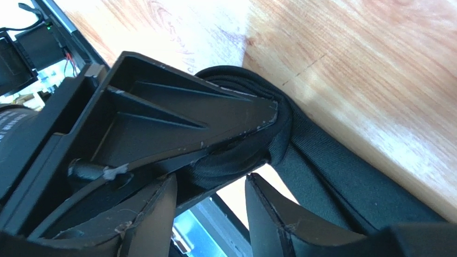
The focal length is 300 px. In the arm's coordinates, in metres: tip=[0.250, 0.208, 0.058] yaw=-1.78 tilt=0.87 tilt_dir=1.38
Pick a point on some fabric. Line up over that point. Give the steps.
Fabric: at (244, 153)
Going straight down, the gripper lands at: (274, 128)
Gap right in the picture ≈ 0.008 m (as if seen from straight overhead; perspective puts the point's pixel left of the landing spot)
Gap up in the picture ≈ 0.012 m (as if seen from straight overhead; perspective puts the point's pixel below the landing spot)
Picture right, in the arm's axes = (cos(yaw), sin(yaw)) = (cos(-1.78), sin(-1.78)) = (-0.208, -0.978)
Picture up, in the arm's axes = (-sin(yaw), cos(yaw)) = (0.978, -0.208)
Move = gap right * picture right + gap up * picture up = 0.008 * (-0.208, -0.978) + 0.012 * (0.978, -0.208) = (0.010, -0.010) m
Target = tip + move = (0.250, 0.208) + (0.010, -0.010) = (0.260, 0.198) m
Distance to move = sqrt(0.010^2 + (-0.010)^2) = 0.014 m
Lined up already (within 0.02 m)? 0.014 < 0.02, so yes
